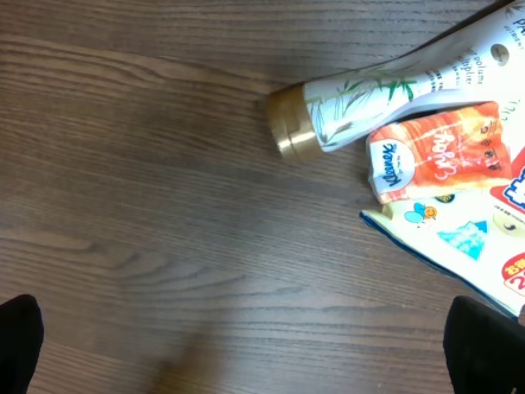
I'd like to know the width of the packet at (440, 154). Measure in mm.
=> It's about 48 millimetres across.
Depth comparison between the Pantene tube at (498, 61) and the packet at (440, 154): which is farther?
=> The packet is deeper.
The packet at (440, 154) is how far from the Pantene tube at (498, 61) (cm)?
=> Roughly 5.9 centimetres in a straight line.
